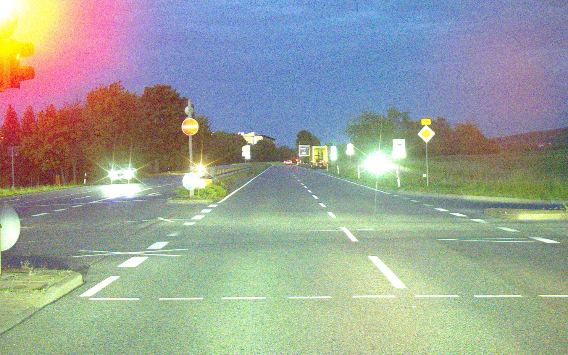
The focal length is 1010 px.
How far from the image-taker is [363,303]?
35.2 ft

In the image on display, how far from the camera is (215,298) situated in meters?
11.1

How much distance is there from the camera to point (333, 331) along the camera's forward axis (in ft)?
29.8

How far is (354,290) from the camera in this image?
1207cm

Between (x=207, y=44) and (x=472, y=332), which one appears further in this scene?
(x=207, y=44)

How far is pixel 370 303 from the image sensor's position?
1077 cm

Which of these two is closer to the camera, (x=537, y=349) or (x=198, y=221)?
(x=537, y=349)

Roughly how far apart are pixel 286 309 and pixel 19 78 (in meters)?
4.25

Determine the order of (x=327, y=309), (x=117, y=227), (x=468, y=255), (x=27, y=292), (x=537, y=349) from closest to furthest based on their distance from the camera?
1. (x=537, y=349)
2. (x=327, y=309)
3. (x=27, y=292)
4. (x=468, y=255)
5. (x=117, y=227)

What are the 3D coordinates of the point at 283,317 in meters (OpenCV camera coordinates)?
(0.01, 1.39, 9.85)

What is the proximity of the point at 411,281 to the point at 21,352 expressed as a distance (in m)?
6.05

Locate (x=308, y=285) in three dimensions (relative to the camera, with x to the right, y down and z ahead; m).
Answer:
(0.33, 1.37, 12.48)

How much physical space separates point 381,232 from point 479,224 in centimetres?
389

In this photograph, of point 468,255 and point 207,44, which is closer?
point 468,255

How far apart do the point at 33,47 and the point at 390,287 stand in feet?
16.6

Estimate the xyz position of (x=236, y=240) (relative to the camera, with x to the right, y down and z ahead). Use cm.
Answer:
(-88, 126, 1941)

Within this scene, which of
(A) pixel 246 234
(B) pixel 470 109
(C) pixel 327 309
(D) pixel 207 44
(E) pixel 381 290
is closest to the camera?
(C) pixel 327 309

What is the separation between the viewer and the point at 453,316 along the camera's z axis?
32.6 ft

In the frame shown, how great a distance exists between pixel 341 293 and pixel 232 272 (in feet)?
8.74

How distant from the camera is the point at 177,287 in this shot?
12154 mm

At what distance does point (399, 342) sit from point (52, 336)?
2973 mm

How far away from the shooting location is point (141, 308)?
10.4 meters

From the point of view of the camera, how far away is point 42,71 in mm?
12111
